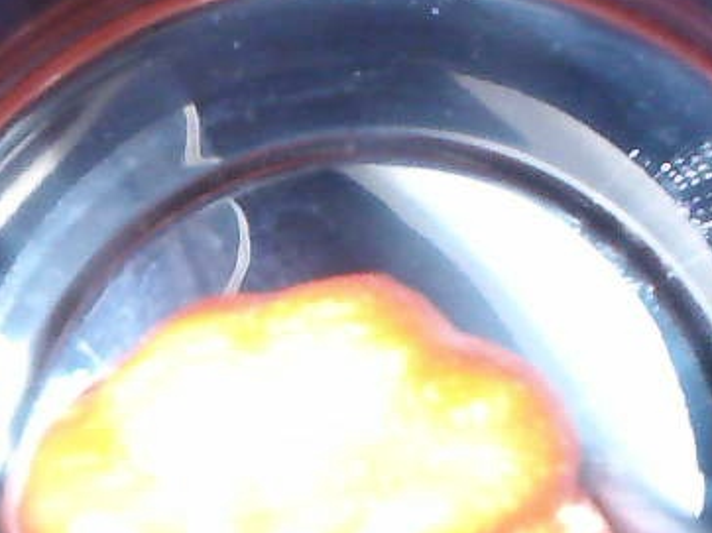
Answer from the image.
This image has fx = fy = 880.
Seen from the camera, point [685, 201] lies at a depth of 16.2 cm.
Checking point [280, 362] against point [695, 508], the one with less depth is point [280, 362].
The real-world distance between point [260, 358] and point [663, 423] is approximately 9.5 cm.
The camera sees point [260, 358] at a depth of 10.8 cm.
